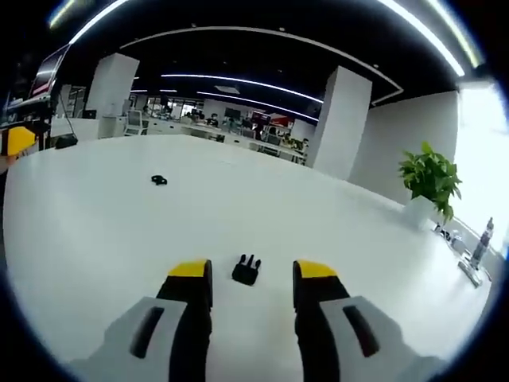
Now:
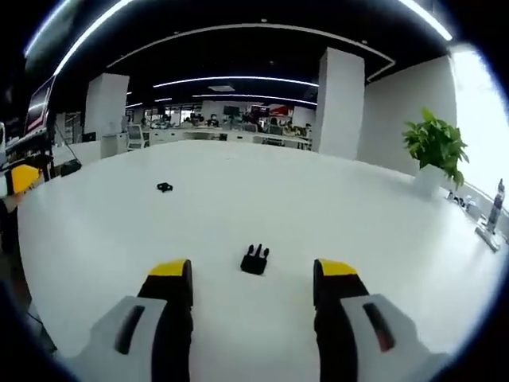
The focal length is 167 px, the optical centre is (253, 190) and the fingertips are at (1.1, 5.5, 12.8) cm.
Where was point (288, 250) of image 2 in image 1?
[278, 262]
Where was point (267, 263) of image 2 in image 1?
[258, 275]
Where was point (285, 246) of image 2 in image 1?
[273, 257]
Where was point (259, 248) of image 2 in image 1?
[251, 259]
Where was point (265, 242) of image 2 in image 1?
[257, 253]
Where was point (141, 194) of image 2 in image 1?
[135, 184]
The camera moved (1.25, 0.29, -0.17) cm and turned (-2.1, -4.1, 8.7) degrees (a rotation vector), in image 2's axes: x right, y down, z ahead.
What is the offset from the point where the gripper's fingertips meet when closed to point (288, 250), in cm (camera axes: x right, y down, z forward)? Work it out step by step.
Same point in image 1: (278, 262)
Lens distortion: too large to triangulate
Estimated depth ≈ 16.0 cm
Right of the camera ≈ 3.5 cm
Down from the camera ≈ 6.1 cm
Offset = (right, down, depth) - fingertips = (3.5, 6.1, 16.0) - (1.1, 5.5, 12.8) = (2.4, 0.6, 3.2) cm
Would closing now pinch that exact spot? no
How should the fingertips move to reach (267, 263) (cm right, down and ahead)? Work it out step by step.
Same point in image 1: (258, 275)
Lens distortion: small
With the camera's turn undone = (258, 275) rotated by (2.1, 4.1, -8.7) degrees = (282, 265)
Shift in x = 282 - 267 = 15 px
Pixels from centre = 282 - 253 = 29 px
Depth = (focal length * move right - pixels from centre * move ahead) / shift = (167 * 1.25 - 29 * (-0.17)) / 15 = (208.75 - (-4.93)) / 15 = 213.68 / 15 = 14.2 cm
Right of the camera ≈ 1.3 cm
Down from the camera ≈ 6.8 cm
Offset = (right, down, depth) - fingertips = (1.3, 6.8, 14.2) - (1.1, 5.5, 12.8) = (0.2, 1.3, 1.4) cm
Would closing now pinch that exact spot? no
